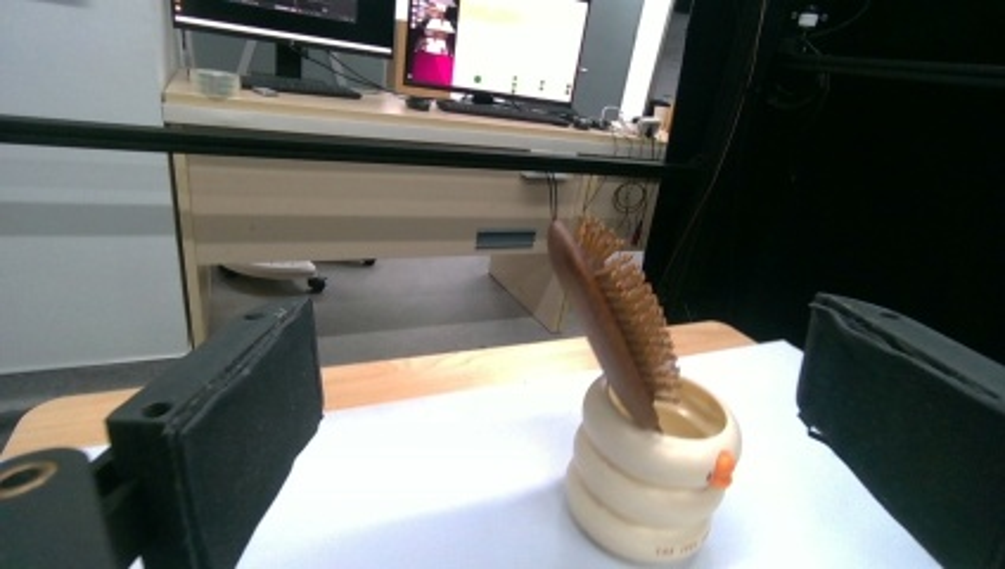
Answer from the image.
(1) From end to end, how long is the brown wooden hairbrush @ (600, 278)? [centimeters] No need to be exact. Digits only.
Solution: 11
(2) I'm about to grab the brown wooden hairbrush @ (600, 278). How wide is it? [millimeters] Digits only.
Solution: 44
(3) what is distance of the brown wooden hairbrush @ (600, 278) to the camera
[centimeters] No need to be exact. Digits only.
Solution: 26
